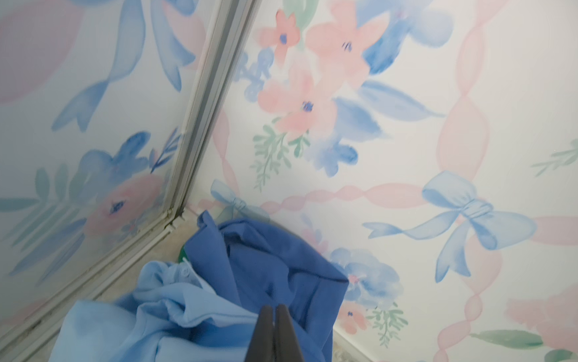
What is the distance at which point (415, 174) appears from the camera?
33.2 centimetres

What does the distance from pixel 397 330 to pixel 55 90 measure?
2.052ft

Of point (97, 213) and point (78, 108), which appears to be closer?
point (78, 108)

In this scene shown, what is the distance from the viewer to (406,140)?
317 mm

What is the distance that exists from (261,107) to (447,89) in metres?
0.244

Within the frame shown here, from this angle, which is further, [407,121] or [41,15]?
[407,121]

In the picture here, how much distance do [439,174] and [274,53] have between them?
10.90 inches

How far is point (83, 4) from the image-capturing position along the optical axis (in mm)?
153

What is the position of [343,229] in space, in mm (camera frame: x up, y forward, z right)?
(-83, 410, 97)

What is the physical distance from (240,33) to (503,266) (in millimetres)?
492

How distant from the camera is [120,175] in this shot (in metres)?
0.300

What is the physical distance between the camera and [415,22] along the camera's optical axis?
26.3 centimetres

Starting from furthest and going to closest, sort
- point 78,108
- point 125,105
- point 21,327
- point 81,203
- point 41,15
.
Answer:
point 21,327 → point 81,203 → point 125,105 → point 78,108 → point 41,15

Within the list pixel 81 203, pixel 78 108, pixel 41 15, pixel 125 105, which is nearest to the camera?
pixel 41 15

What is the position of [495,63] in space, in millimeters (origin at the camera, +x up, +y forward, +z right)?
(117, 260, 220)

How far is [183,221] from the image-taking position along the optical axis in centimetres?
48.9

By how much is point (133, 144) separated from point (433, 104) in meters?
0.390

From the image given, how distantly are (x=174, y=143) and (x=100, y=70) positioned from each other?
0.629ft

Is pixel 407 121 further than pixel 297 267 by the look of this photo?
No

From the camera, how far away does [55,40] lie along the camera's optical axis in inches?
5.86

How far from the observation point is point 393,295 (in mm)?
438

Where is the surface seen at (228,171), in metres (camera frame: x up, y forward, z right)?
(0.017, 0.435, -0.121)

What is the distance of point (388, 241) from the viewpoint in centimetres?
39.2
